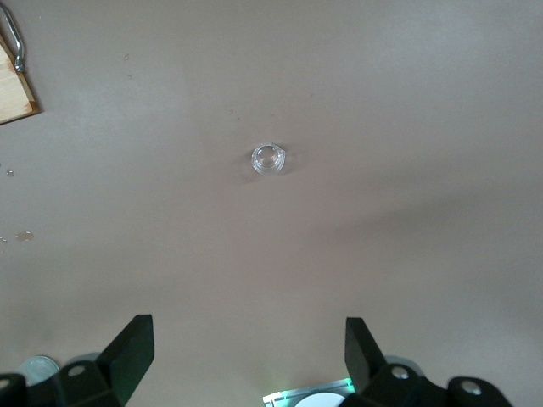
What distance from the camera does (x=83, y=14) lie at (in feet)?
1.608

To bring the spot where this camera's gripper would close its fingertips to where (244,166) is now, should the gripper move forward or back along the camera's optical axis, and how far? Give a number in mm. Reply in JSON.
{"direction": "forward", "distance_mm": 387}

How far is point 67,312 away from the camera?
0.606 m

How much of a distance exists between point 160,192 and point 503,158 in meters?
0.590

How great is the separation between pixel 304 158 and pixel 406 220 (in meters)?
0.214

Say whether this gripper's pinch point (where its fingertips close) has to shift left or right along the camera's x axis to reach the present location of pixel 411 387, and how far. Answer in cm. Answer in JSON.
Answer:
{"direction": "right", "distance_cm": 5.2}

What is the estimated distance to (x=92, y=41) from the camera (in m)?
0.498

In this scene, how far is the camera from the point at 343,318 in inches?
24.59

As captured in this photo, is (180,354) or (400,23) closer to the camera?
(400,23)

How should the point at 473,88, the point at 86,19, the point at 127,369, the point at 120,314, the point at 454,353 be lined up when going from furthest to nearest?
the point at 454,353
the point at 120,314
the point at 473,88
the point at 86,19
the point at 127,369

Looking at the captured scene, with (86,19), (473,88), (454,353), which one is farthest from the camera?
(454,353)

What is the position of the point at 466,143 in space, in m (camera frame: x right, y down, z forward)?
(0.326, -0.104, 0.551)

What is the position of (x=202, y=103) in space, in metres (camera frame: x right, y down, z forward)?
(-0.114, -0.163, 0.524)

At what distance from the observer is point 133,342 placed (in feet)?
0.419

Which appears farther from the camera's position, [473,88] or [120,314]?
[120,314]

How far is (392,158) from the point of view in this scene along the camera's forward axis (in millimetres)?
554

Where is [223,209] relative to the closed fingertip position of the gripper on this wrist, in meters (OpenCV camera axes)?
(-0.075, -0.053, 0.403)

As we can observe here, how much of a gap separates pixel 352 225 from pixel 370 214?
0.122 feet

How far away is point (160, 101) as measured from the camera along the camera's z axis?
1.714ft

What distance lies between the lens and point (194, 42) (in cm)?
50.3

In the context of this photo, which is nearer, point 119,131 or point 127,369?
point 127,369

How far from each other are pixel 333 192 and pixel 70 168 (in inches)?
17.43

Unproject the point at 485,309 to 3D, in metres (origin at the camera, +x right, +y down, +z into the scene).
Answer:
(0.410, 0.203, 0.629)

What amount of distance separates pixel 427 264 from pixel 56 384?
2.018 feet

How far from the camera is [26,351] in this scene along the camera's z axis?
2.044 ft

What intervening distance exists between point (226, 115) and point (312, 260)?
29.3cm

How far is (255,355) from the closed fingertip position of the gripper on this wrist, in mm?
531
